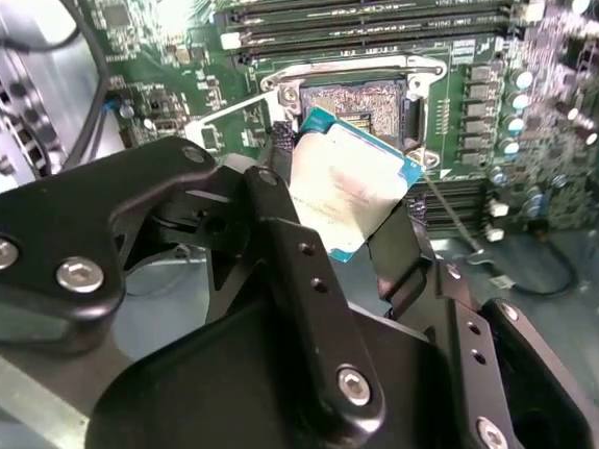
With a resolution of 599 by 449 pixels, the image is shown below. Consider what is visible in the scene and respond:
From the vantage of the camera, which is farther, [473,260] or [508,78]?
[473,260]

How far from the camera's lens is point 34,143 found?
0.880ft

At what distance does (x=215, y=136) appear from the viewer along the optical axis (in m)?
0.254

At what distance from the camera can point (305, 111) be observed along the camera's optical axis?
23.6 cm

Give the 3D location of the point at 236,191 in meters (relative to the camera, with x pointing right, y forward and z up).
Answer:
(-0.016, 0.108, 0.009)

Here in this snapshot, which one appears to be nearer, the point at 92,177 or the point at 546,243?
the point at 92,177

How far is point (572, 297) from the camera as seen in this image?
0.237 meters

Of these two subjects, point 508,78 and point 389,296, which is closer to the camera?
point 389,296

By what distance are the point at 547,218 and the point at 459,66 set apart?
12.8 centimetres

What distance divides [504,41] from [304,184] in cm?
15.0

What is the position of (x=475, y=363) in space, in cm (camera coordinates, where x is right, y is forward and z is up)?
(3.5, 8.1, -2.7)

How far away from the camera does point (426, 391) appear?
0.077m

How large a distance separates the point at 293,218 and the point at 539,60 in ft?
0.643

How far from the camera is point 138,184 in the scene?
85mm

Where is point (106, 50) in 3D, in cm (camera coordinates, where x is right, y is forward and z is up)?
(-10.7, 22.7, 9.7)

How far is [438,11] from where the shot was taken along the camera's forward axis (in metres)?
0.204

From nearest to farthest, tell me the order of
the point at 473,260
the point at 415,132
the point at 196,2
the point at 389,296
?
the point at 389,296
the point at 196,2
the point at 415,132
the point at 473,260

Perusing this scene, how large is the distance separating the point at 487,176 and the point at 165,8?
21.1 centimetres

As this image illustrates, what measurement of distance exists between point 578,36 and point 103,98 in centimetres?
25.2

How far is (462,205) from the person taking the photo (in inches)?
10.64

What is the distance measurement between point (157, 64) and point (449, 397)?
0.736ft

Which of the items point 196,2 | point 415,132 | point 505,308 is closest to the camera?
point 505,308

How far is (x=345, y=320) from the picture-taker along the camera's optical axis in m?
0.073
